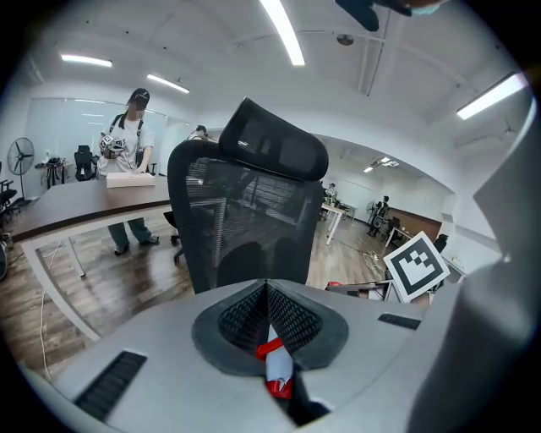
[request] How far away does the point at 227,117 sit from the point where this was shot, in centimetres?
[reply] Somewhere near 329.6 cm.
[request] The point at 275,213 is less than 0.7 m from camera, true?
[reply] yep
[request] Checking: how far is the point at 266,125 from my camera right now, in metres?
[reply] Looks like 0.284 m.
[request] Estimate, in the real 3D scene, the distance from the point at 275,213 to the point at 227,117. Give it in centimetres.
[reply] 445.2 cm
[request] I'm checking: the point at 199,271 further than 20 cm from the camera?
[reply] yep
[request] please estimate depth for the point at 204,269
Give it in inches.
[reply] Roughly 10.5 in from the viewpoint.
